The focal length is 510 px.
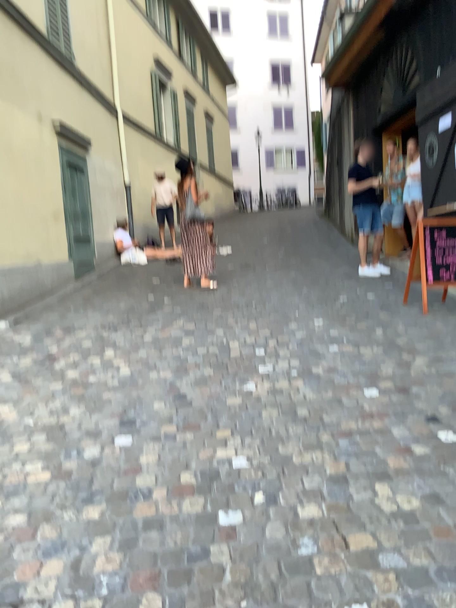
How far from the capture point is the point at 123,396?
326 cm

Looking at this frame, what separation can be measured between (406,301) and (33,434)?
350 cm

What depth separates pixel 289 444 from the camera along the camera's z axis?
2598 mm

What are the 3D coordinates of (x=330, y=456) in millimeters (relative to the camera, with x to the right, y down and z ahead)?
(502, 772, 2457)

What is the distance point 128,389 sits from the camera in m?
3.36

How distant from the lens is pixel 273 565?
1743 mm

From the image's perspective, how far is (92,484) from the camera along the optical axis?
7.62 ft

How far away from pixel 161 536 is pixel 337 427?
1.17 meters

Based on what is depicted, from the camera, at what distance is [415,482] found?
87.0 inches

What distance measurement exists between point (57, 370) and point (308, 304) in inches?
95.6

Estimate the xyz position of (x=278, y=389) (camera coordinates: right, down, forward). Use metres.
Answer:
(0.33, 0.59, 3.25)

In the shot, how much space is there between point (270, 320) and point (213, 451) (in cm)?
207

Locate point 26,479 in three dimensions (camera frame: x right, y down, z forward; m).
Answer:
(-0.95, 0.86, 2.38)

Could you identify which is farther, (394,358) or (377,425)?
(394,358)

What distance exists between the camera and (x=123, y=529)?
2.01 m

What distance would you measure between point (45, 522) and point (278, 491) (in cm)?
98

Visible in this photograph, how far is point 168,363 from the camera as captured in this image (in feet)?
12.3

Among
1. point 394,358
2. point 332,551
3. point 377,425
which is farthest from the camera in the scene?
point 394,358

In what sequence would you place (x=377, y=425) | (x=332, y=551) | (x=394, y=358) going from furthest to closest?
(x=394, y=358) → (x=377, y=425) → (x=332, y=551)

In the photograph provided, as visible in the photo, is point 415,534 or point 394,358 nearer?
point 415,534

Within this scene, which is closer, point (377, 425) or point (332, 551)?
point (332, 551)

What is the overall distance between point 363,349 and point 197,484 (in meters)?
1.98

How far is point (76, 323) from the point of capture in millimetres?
4605
